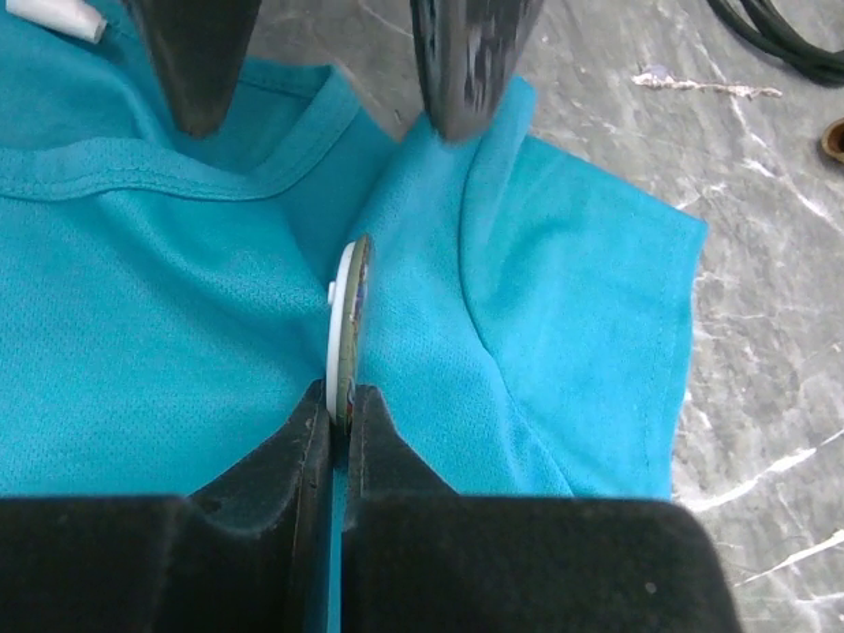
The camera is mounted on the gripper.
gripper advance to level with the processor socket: processor socket not found
